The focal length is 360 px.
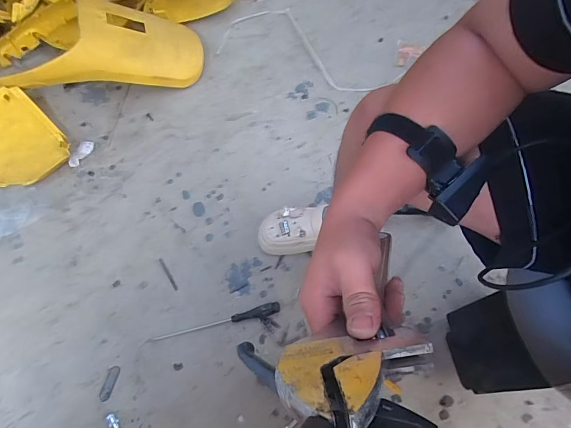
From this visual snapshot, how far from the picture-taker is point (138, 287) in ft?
2.85

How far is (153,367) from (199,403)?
13.0 centimetres

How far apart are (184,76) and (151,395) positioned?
2.816 feet

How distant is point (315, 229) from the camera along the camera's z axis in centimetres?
83.4

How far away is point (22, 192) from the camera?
37.86 inches

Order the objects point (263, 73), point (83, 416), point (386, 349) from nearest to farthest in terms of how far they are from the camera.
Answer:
point (386, 349) → point (83, 416) → point (263, 73)

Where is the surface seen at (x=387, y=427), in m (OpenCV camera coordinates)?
(0.057, 0.119, 0.199)

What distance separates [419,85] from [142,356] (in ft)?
2.57

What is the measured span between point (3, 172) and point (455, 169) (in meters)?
1.15

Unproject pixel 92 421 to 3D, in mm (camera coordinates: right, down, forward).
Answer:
(-407, 438, 758)

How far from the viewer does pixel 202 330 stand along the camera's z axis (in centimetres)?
82.0

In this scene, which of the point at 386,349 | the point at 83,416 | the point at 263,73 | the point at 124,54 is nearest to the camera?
the point at 386,349

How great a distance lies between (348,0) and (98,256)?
1164mm

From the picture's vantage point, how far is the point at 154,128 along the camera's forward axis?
1.06 metres

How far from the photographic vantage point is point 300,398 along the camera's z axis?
19.5 centimetres

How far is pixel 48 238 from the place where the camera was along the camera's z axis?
0.93m

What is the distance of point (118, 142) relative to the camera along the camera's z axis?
3.397ft

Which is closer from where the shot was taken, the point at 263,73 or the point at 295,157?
the point at 295,157

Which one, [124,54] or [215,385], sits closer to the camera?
[215,385]

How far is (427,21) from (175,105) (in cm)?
90.8

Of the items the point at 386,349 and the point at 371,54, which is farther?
the point at 371,54

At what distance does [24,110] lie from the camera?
1046 mm

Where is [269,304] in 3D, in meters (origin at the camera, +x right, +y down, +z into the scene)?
(-0.036, 0.210, 0.831)
